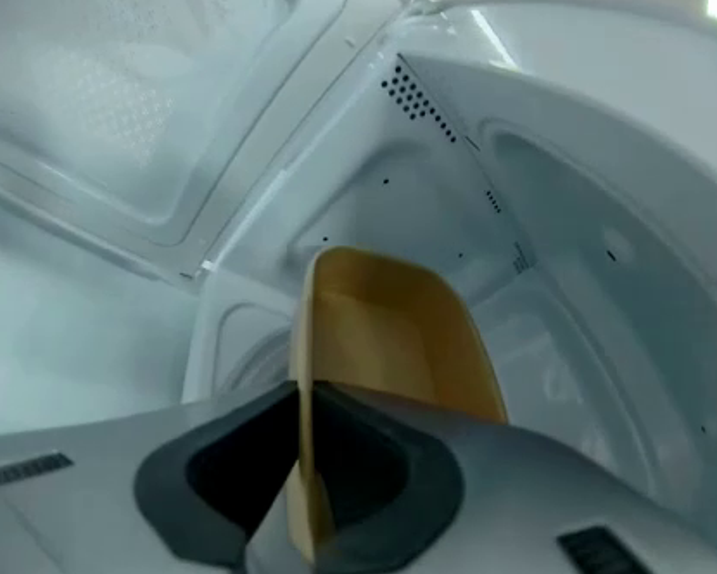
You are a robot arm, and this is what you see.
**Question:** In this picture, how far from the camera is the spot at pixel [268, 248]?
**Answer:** ~17.2 cm

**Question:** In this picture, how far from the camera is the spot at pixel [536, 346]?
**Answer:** ~23.8 cm

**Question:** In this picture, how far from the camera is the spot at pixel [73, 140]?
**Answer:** ~7.5 cm

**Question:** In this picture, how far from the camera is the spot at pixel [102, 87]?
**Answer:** ~6.5 cm

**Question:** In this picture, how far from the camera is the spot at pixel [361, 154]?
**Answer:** ~13.3 cm

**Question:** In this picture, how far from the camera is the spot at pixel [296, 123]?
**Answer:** ~11.6 cm

